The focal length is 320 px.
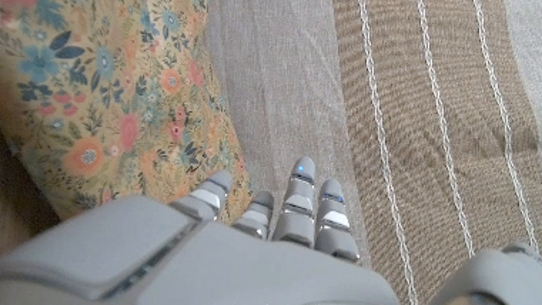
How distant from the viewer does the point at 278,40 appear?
1.871 ft

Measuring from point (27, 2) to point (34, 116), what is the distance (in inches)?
1.82

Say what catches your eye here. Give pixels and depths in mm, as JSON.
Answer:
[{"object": "floral paper", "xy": [82, 56], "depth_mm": 191}]

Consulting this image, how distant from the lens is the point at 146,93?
0.897 feet

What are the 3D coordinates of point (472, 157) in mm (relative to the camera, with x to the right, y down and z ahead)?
(337, 7, 470)

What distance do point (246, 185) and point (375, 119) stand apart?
231 mm

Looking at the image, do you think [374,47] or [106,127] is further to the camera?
[374,47]

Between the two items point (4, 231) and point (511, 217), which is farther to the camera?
point (511, 217)

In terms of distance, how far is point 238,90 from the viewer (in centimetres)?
55.9

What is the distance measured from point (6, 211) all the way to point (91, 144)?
0.06 m

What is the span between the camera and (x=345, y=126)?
515 millimetres

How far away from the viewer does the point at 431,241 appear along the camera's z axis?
0.45 m

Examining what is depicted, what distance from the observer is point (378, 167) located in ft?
1.62

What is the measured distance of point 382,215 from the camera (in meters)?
0.48

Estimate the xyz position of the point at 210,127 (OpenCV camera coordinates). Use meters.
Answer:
(-0.066, -0.027, 0.405)

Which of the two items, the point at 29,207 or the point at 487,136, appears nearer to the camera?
the point at 29,207

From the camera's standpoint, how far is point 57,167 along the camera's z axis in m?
0.20

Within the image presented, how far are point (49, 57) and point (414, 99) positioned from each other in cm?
47.6
